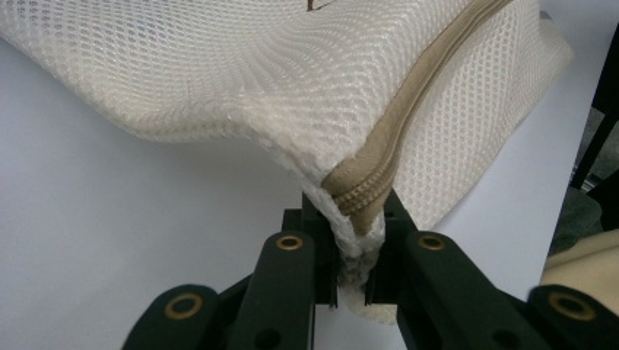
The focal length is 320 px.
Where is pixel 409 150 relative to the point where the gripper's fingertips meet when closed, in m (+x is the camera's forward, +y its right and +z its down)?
(0.018, 0.032, -0.018)

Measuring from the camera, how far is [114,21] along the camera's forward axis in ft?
0.45

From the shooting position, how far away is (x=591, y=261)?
0.20m

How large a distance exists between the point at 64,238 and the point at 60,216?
1.0 centimetres

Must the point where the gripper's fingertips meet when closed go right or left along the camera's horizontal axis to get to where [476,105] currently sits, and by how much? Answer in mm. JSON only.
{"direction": "right", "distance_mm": 72}

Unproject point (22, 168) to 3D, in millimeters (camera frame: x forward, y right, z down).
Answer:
(134, -122, -3)

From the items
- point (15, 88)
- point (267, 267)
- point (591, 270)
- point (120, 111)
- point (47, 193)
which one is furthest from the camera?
point (591, 270)

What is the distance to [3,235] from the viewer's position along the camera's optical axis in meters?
0.12

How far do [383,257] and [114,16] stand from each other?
14.9cm

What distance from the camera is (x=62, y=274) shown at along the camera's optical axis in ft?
0.38

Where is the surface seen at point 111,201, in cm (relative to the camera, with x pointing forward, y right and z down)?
(13.3, -8.4, 1.1)

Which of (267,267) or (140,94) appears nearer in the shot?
(267,267)

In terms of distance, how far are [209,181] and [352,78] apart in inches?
3.52

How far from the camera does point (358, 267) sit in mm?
81

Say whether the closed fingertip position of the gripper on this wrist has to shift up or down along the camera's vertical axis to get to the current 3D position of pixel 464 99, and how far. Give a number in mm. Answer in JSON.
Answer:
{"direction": "up", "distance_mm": 44}

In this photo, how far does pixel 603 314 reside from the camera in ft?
0.17

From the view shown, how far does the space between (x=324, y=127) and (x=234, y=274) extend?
0.08 meters

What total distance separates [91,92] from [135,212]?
1.96 inches

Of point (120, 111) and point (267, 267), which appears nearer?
point (267, 267)

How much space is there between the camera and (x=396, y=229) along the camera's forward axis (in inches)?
2.97

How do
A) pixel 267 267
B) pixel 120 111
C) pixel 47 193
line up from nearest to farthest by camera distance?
1. pixel 267 267
2. pixel 120 111
3. pixel 47 193

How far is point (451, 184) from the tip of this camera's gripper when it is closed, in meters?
0.06

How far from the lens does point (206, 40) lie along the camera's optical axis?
0.528 ft

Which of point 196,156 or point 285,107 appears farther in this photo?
point 196,156

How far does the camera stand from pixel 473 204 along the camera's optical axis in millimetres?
172

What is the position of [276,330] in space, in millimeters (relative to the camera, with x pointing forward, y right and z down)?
(48, -5, 24)

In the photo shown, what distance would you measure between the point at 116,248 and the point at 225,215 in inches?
1.73
